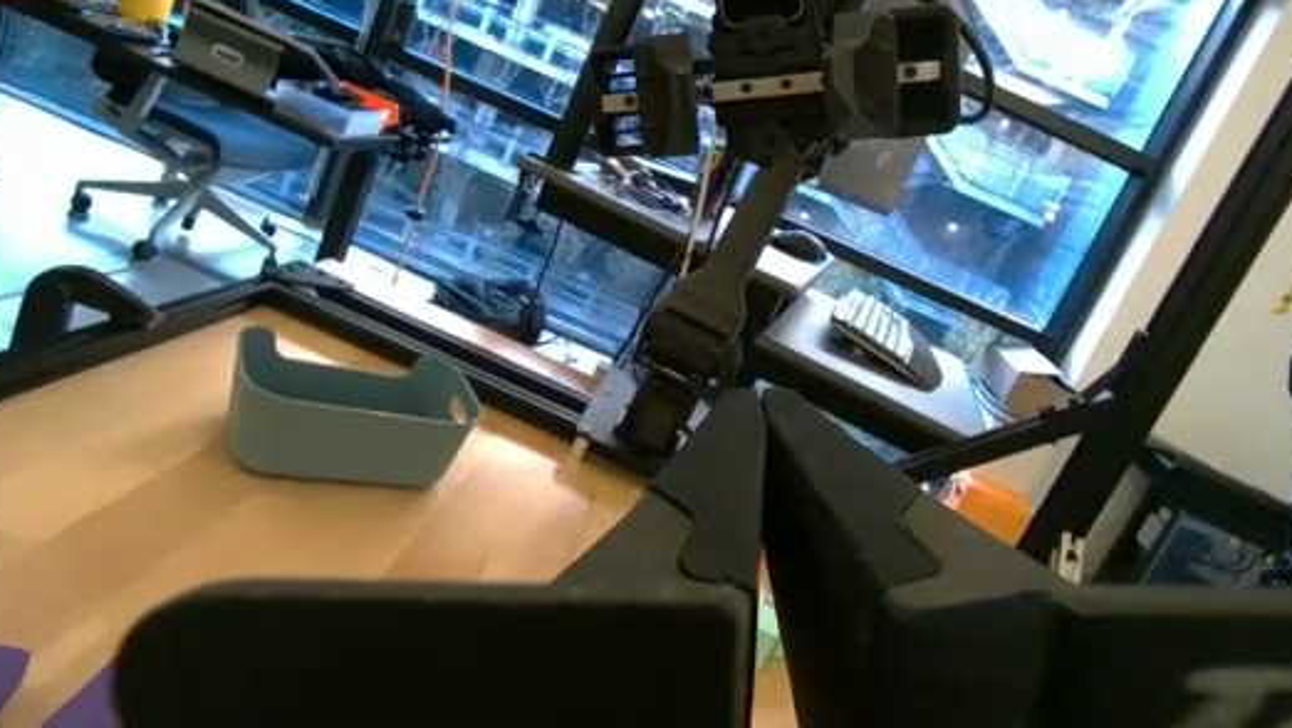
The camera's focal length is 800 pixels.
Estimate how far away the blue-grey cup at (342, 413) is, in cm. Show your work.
Actual span ≈ 14.4 cm
Endpoints: (231, 395), (468, 435)
Span in pixels = √((468 − 231)² + (435 − 395)²) = 240 px
Depth = focal length × actual span / span in pixels = 800 × 14.4 / 240 = 48.0 cm
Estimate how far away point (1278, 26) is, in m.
2.98
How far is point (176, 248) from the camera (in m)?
2.78
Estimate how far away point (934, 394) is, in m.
1.21
